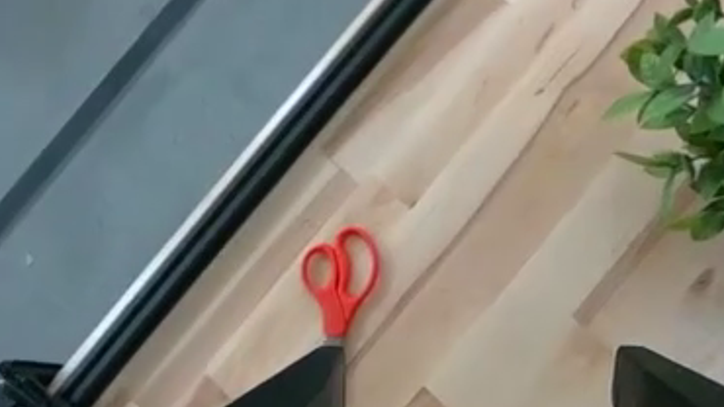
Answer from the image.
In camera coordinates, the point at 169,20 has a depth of 1775 millimeters.
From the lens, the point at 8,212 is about 1796 millimeters away.
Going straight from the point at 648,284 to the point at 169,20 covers 1642 millimeters.
